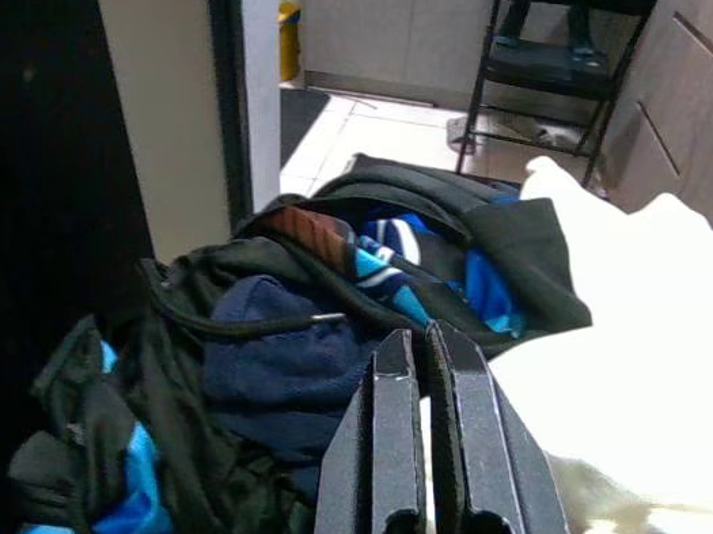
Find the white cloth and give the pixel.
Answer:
[644, 358]

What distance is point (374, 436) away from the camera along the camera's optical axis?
77 mm

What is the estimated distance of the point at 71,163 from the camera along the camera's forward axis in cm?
27.2

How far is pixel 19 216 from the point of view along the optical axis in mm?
242

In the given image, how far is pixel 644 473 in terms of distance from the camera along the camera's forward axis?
11.5 centimetres

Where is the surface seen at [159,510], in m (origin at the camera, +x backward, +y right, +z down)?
(-0.201, -0.073, 0.091)

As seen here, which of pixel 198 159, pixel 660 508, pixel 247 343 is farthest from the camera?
pixel 198 159

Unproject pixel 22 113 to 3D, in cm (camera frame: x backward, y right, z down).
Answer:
(-23.7, -14.6, -6.7)

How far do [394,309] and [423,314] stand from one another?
0.012 metres

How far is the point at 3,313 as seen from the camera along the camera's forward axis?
23.0 cm

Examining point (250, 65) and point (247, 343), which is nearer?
point (247, 343)

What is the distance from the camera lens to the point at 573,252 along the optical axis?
0.730 ft

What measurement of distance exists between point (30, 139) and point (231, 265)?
112 millimetres

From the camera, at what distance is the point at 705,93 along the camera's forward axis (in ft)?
3.705

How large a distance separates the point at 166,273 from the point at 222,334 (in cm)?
4.9

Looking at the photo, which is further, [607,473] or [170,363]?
[170,363]

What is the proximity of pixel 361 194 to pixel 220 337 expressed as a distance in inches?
3.59

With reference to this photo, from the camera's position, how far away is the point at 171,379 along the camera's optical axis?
8.54 inches
